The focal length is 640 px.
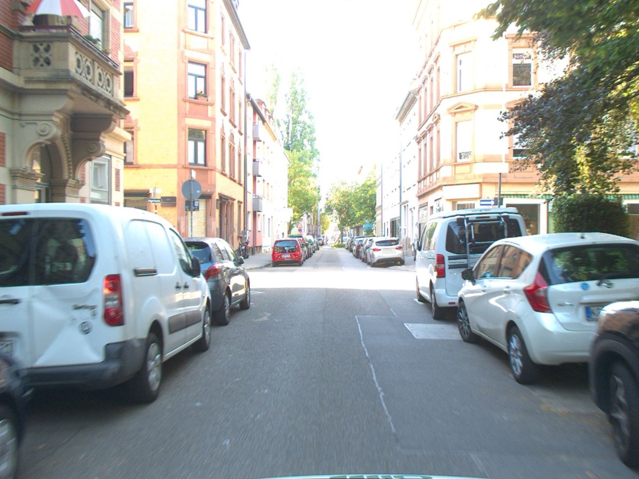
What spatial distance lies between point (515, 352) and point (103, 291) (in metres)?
4.35

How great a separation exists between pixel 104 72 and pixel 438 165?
929 inches

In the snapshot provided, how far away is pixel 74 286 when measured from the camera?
5339 millimetres

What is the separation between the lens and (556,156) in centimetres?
1251

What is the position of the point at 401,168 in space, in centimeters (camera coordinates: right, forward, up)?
(683, 5343, 564)

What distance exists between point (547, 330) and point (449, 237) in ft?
17.5

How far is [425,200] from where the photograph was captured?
40.2m

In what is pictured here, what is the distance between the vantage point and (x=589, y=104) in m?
10.7

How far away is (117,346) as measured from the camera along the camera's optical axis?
529 cm

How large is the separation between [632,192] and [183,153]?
22120 mm

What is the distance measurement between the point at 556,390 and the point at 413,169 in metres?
40.0

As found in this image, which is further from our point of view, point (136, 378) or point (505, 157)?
point (505, 157)

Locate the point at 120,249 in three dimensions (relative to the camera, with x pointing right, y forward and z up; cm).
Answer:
(-167, 551, -8)

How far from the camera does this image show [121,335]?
5.41m

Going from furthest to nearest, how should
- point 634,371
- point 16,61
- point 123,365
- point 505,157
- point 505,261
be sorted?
point 505,157
point 16,61
point 505,261
point 123,365
point 634,371

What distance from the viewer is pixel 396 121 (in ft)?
187

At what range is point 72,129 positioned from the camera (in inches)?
591

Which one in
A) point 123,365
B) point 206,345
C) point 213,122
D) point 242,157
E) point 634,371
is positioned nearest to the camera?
point 634,371

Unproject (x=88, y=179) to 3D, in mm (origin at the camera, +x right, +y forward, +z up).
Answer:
(-5742, 16264, 1422)

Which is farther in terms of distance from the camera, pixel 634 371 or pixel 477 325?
pixel 477 325

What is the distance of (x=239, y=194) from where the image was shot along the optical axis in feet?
143

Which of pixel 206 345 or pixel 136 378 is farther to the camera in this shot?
pixel 206 345

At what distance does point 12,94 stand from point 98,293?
8701mm
